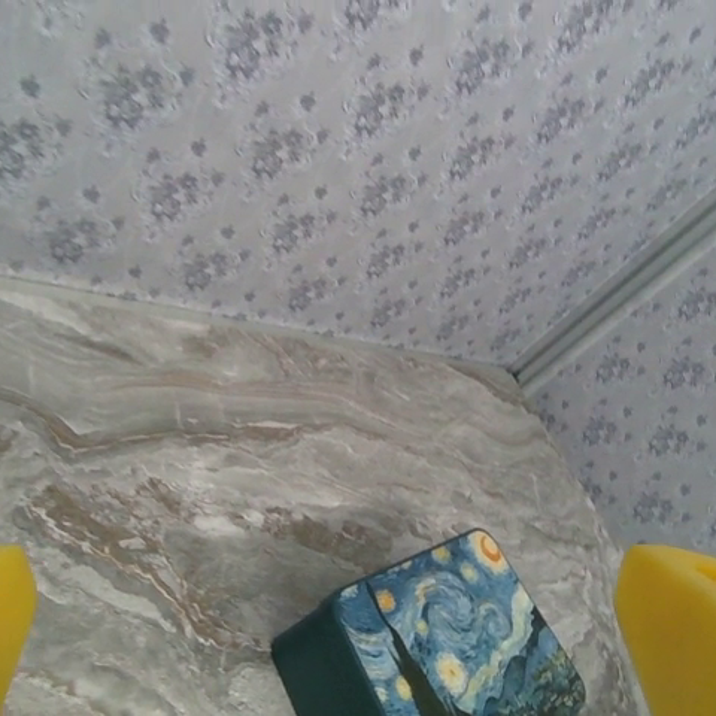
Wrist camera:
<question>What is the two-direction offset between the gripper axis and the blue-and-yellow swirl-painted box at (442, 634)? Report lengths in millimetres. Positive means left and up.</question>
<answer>(-74, -231)</answer>
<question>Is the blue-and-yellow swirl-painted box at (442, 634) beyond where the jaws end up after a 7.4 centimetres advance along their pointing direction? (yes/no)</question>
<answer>Yes</answer>
